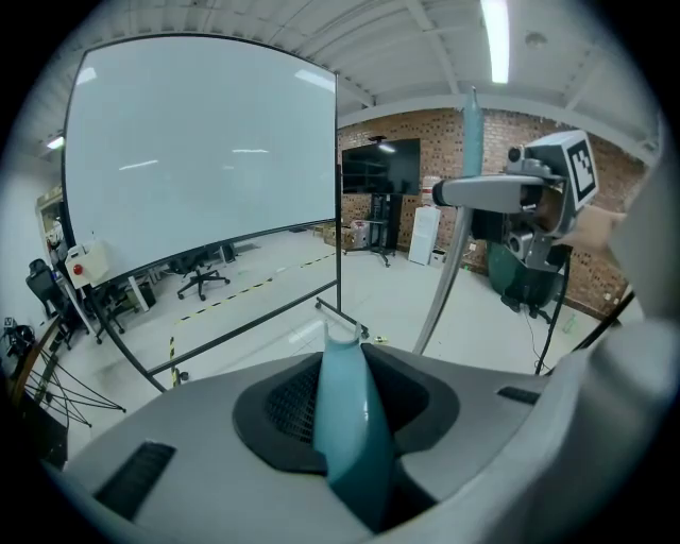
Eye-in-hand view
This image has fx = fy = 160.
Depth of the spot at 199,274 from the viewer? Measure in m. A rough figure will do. about 1.6 metres
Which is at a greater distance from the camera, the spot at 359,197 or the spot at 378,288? the spot at 359,197
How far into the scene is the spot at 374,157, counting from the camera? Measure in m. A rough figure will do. about 1.9 metres
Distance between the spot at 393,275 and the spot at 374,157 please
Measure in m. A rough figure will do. about 1.6 metres
